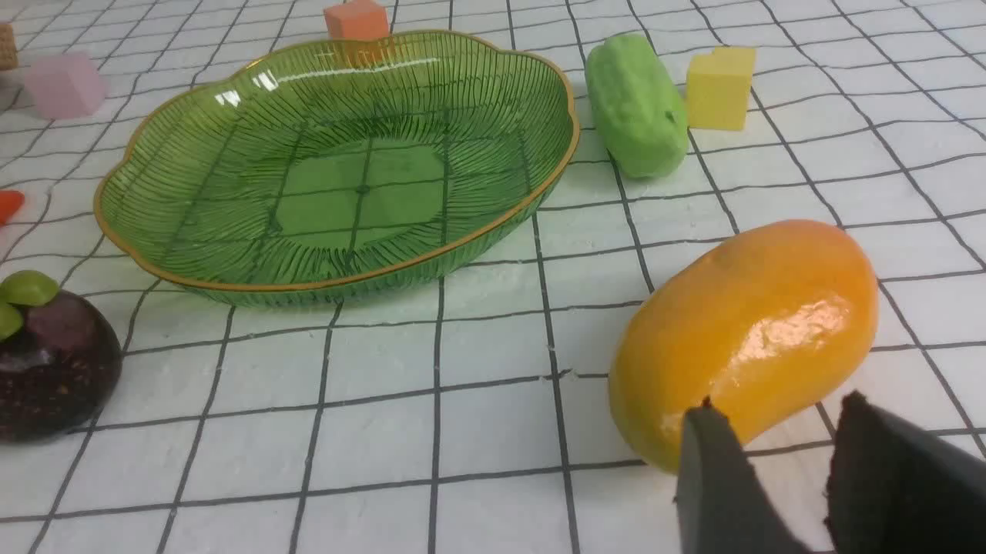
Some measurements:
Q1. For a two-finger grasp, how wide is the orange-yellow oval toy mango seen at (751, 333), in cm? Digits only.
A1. 6.2

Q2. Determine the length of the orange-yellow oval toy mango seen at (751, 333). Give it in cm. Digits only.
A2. 10.8

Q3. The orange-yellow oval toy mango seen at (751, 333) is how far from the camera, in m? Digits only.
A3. 0.222

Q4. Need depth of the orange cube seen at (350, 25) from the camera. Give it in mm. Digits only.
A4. 497

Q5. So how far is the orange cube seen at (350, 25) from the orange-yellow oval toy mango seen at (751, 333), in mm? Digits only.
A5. 389

